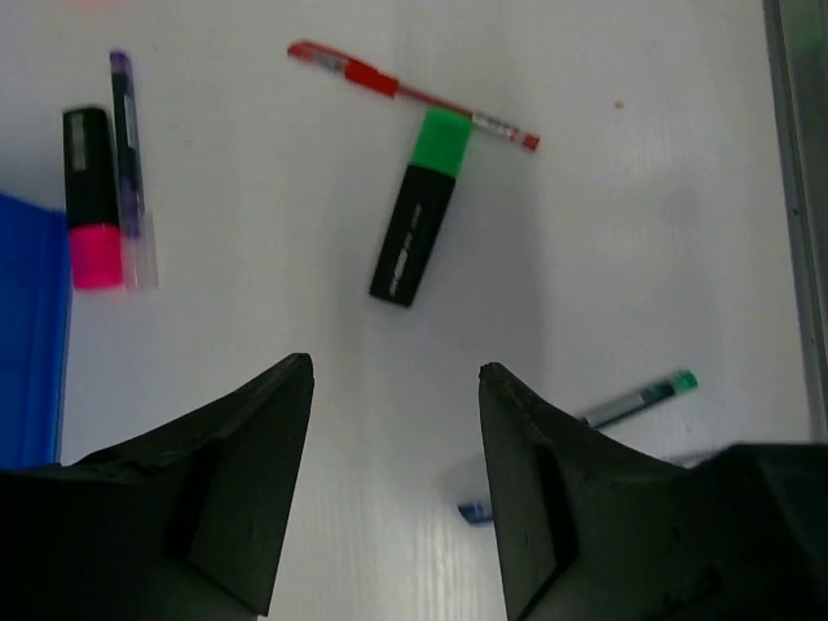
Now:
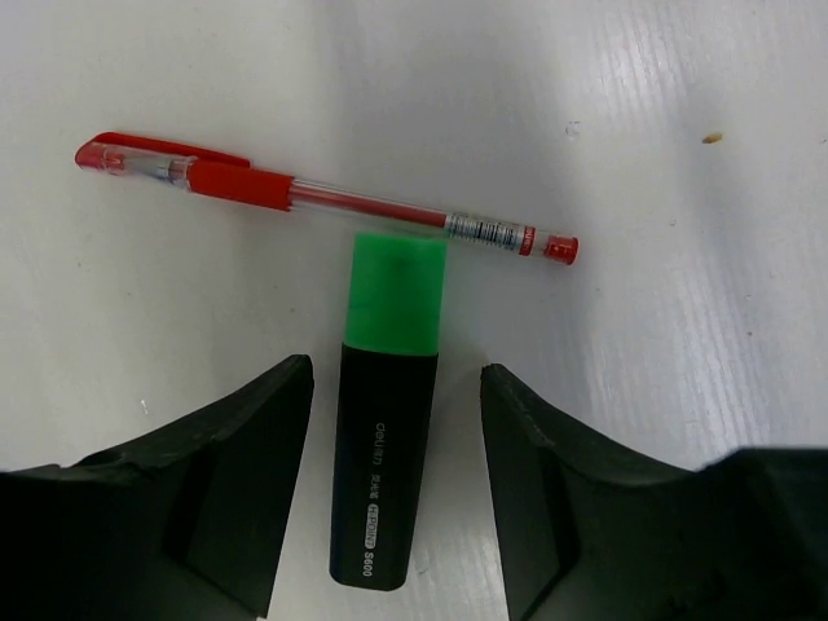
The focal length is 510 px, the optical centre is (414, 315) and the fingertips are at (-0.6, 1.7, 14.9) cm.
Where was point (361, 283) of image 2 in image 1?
[424, 135]
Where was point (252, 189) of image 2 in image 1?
[377, 83]
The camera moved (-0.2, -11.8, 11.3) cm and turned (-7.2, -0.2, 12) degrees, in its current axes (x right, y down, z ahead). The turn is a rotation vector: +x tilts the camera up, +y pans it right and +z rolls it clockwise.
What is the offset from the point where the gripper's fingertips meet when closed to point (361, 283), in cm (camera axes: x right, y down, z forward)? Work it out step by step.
Match in image 1: (424, 135)
Lens distortion: small
Corrected for the turn = (424, 135) rotated by (7.2, 0.2, -12) degrees = (380, 61)
Shift in y = 61 - 283 = -222 px
Pixels from centre = 61 - 315 = -254 px
Depth = (focal length * move down - pixels from centre * move ahead) / shift = (510 * (-11.8) - (-254) * 11.3) / (-222) = (-6018 - (-2870.2)) / (-222) = -3147.8 / (-222) = 14.2 cm
Right of the camera = (x - centre x) * depth / focal length = (361 - 414) * 14.2 / 510 = -1.5 cm
Down from the camera = (y - centre y) * depth / focal length = (283 - 315) * 14.2 / 510 = -0.9 cm
Offset = (right, down, depth) - fingertips = (-1.5, -0.9, 14.2) - (-0.6, 1.7, 14.9) = (-0.9, -2.6, -0.7) cm
Would closing now pinch that exact spot? no
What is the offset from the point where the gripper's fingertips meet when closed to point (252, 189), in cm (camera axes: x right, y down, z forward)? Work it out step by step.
Match in image 1: (377, 83)
Lens distortion: small
Corrected for the turn = (377, 83) rotated by (7.2, 0.2, -12) degrees = (319, 15)
Shift in y = 15 - 189 = -174 px
Pixels from centre = 15 - 315 = -300 px
Depth = (focal length * move down - pixels from centre * move ahead) / shift = (510 * (-11.8) - (-300) * 11.3) / (-174) = (-6018 - (-3390)) / (-174) = -2628 / (-174) = 15.1 cm
Right of the camera = (x - centre x) * depth / focal length = (252 - 414) * 15.1 / 510 = -4.8 cm
Down from the camera = (y - centre y) * depth / focal length = (189 - 315) * 15.1 / 510 = -3.7 cm
Offset = (right, down, depth) - fingertips = (-4.8, -3.7, 15.1) - (-0.6, 1.7, 14.9) = (-4.2, -5.4, 0.2) cm
Would closing now pinch that exact spot? no
